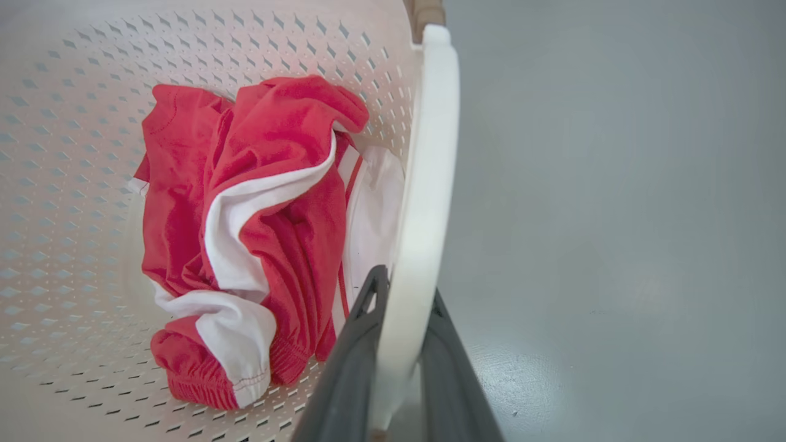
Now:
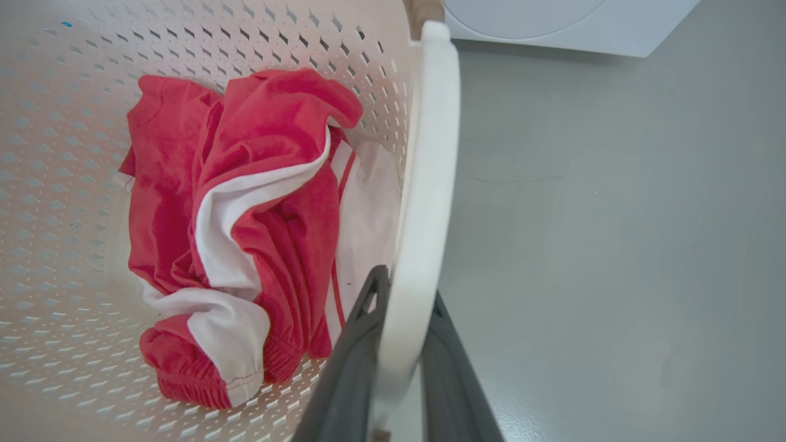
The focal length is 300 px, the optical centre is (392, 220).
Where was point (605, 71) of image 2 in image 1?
out of view
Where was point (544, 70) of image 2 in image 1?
out of view
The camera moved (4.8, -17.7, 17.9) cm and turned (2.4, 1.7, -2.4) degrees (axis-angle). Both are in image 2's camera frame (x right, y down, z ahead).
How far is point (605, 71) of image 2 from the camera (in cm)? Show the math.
Same point in image 1: out of view, so can't triangulate
Estimated depth ≈ 21.8 cm
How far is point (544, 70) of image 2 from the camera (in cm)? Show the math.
Same point in image 1: out of view, so can't triangulate
Estimated depth ≈ 22.4 cm
